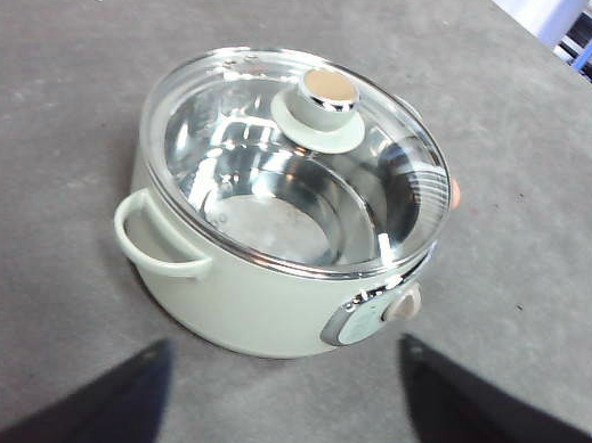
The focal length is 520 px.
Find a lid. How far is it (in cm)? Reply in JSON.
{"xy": [316, 196], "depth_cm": 51.3}
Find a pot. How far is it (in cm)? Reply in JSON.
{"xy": [281, 219], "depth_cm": 51.0}
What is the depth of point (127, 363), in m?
0.114
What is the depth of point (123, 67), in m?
0.608
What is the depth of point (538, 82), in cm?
87.0
